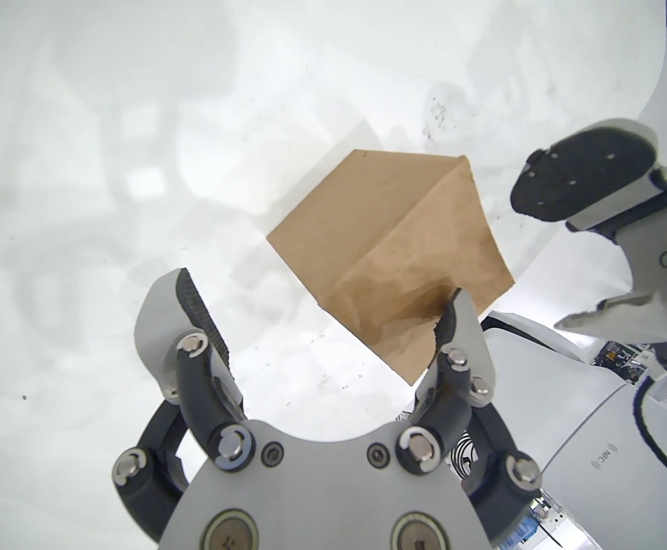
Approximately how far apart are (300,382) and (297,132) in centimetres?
20.7

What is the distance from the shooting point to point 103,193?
0.367 feet

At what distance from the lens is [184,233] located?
5.33 inches

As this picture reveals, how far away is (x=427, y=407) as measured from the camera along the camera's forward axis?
0.067 m

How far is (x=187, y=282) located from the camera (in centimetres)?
10.0

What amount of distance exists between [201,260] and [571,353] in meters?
0.552

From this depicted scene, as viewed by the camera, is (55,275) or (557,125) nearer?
(55,275)

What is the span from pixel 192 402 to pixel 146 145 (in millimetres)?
116

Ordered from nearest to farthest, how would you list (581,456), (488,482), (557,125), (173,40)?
(488,482), (173,40), (557,125), (581,456)

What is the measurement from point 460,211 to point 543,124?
229mm

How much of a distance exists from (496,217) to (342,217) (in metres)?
0.221

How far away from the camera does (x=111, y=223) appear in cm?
11.8

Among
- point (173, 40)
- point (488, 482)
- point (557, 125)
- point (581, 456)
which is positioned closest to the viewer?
point (488, 482)

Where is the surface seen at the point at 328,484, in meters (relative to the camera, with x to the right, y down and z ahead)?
(0.001, 0.044, 0.053)

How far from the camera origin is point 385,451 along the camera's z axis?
5.8 centimetres

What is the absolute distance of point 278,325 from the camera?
195 mm

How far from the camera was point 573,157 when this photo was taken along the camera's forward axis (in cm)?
9.8

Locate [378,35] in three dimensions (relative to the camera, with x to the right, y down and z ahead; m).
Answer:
(0.030, -0.137, 0.130)

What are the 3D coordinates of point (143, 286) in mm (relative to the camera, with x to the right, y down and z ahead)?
(-103, 2, 139)

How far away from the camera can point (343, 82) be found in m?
0.135

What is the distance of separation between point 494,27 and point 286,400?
0.343 metres

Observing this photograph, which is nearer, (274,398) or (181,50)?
(181,50)
